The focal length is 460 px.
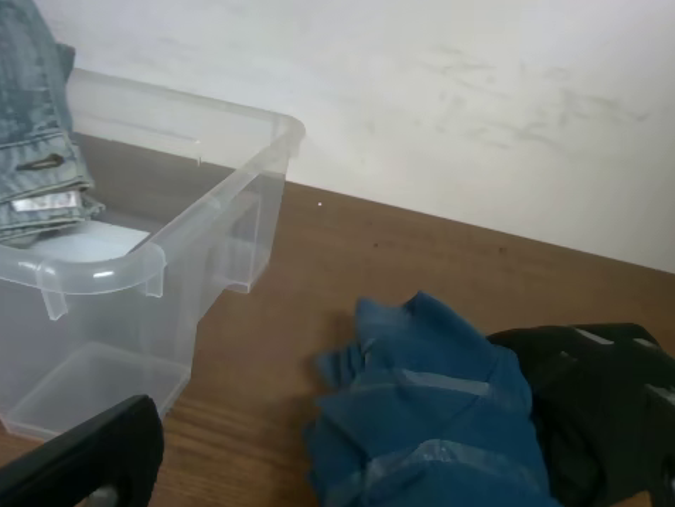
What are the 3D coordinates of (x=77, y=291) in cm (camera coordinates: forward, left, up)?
(18.7, 10.0, -1.4)

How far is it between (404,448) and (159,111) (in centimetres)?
36.3

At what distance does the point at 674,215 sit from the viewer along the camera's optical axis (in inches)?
21.65

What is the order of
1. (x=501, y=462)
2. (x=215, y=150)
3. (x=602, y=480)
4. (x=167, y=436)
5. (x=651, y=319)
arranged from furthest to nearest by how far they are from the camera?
(x=651, y=319), (x=215, y=150), (x=602, y=480), (x=501, y=462), (x=167, y=436)

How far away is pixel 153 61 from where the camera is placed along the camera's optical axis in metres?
0.612

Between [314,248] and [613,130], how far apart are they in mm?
382

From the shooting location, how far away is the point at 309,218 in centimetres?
55.8

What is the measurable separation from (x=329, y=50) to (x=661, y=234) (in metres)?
0.489

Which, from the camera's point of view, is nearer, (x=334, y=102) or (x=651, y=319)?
(x=651, y=319)

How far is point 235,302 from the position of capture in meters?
0.399

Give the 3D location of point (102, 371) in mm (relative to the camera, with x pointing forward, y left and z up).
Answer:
(227, 110, -56)

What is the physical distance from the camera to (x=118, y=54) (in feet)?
2.027

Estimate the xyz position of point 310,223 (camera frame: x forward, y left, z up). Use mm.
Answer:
(547, 30, 36)

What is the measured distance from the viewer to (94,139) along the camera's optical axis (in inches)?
18.21

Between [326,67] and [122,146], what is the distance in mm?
253

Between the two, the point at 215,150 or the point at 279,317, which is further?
the point at 215,150

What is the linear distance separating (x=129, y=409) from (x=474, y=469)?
16.7 centimetres

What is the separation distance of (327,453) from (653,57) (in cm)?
53.5

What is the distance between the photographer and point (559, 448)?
26.0 cm

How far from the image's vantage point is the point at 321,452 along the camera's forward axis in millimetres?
227

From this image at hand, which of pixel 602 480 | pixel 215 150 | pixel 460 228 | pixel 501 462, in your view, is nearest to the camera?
pixel 501 462

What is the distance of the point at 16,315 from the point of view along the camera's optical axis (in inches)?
8.21

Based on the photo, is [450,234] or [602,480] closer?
[602,480]
